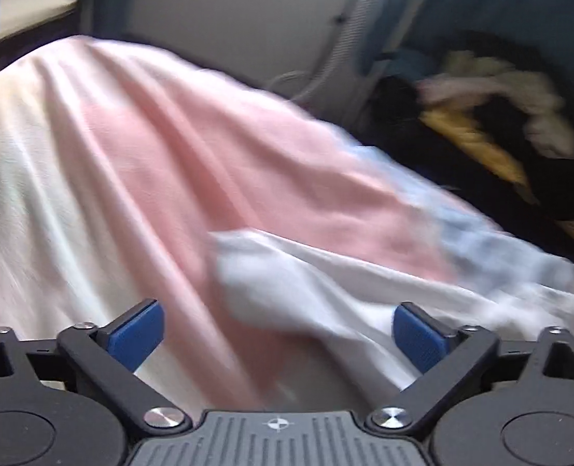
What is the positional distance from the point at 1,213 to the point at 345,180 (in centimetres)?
24.1

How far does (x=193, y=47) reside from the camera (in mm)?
1392

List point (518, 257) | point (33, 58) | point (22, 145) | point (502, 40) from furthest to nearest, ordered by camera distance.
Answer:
point (502, 40), point (518, 257), point (33, 58), point (22, 145)

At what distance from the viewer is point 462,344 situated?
0.281 ft

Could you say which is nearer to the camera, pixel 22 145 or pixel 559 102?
pixel 22 145

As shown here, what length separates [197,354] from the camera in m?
0.187

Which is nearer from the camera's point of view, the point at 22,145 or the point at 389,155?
the point at 22,145

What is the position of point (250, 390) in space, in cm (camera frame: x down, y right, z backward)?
(8.0, -1.8, -18.5)

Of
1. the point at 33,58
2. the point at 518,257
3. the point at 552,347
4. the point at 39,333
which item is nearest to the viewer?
the point at 552,347

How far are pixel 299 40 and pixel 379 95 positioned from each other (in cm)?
44.1

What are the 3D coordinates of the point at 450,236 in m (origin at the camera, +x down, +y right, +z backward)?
(0.004, 0.147, -0.328)

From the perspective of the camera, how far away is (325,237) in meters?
0.267

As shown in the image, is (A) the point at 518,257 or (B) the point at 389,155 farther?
(B) the point at 389,155

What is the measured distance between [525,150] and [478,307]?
0.876 m

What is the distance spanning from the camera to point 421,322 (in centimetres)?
12.0

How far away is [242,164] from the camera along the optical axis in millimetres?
267

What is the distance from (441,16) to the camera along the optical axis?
1077 millimetres

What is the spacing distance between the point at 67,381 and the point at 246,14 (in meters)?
1.427

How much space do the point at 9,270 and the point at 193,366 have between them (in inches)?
4.25

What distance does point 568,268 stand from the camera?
37.2 centimetres

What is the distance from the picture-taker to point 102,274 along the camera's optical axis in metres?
0.187

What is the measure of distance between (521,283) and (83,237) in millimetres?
362

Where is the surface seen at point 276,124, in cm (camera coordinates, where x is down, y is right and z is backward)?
(-8.6, -0.9, -30.0)
